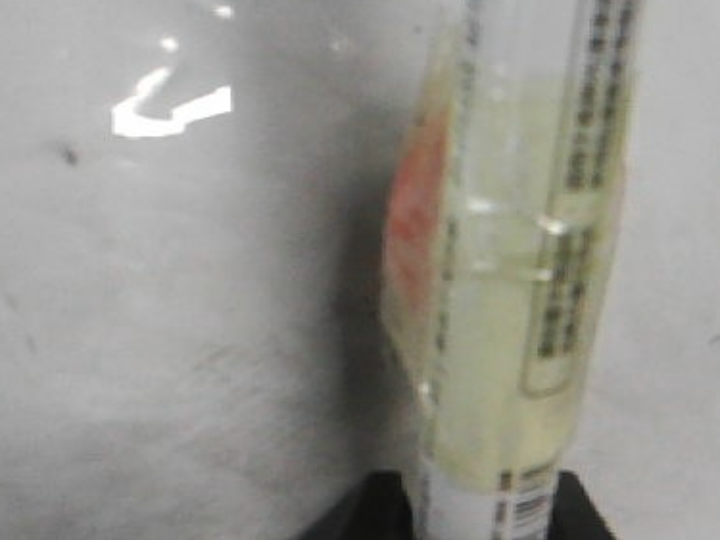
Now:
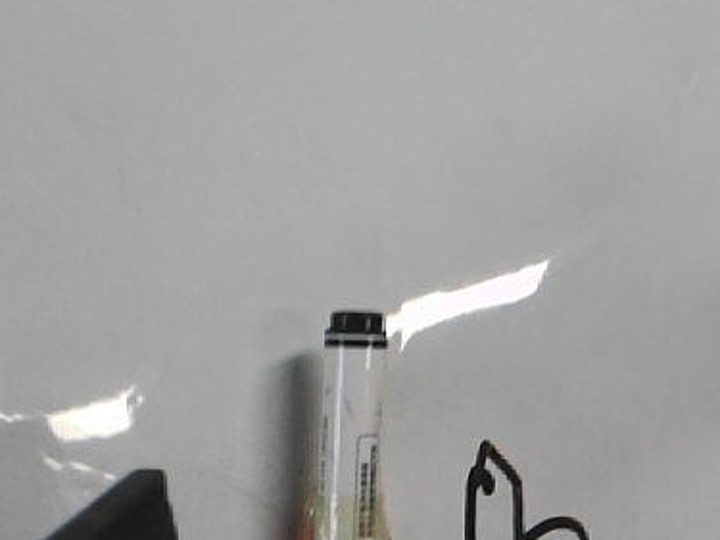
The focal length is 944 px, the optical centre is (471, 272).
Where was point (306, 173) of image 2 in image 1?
out of view
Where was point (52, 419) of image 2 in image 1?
out of view
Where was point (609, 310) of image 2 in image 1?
out of view
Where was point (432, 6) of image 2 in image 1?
out of view
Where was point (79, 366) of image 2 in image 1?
out of view
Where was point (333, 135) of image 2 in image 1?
out of view
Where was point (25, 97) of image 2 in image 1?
out of view
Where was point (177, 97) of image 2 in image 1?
out of view
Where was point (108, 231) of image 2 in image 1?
out of view
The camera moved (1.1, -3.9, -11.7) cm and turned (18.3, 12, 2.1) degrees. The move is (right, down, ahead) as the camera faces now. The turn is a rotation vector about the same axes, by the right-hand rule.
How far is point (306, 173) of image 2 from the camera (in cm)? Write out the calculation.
In image 1: out of view, so can't triangulate
Estimated depth ≈ 21.9 cm
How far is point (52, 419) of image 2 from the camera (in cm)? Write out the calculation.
In image 1: out of view, so can't triangulate
Estimated depth ≈ 18.5 cm
